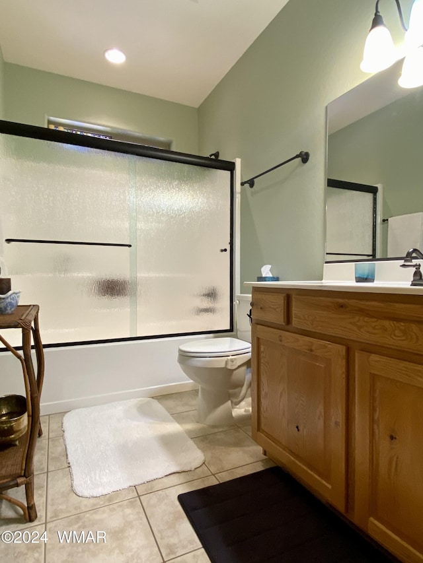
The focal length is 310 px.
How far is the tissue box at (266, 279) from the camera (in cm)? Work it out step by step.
Opposite edges: (256, 279), (279, 278)
Real size ~ 14.4 cm
Apparent size = sqrt((279 - 256)**2 + (279 - 278)**2) = 23 px
Distance = focal length * real size / apparent size = 310 * 14.4 / 23 = 194.1 cm
